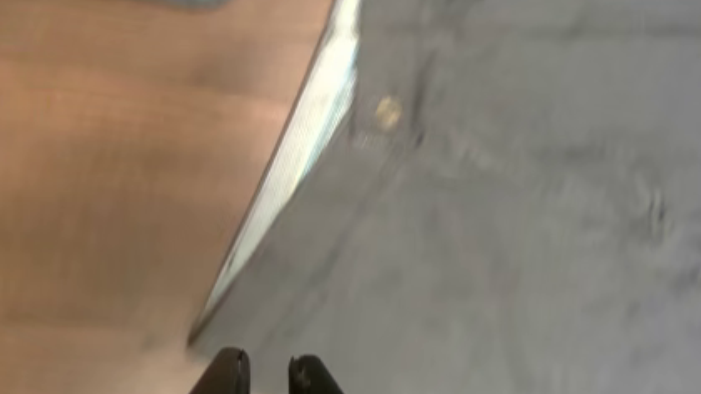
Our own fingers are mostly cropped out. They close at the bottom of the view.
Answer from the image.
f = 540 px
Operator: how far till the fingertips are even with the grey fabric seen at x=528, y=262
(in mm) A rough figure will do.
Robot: Around 227 mm
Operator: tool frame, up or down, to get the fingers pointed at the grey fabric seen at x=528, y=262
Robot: Down
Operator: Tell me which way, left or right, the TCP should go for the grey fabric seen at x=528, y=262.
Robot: Right
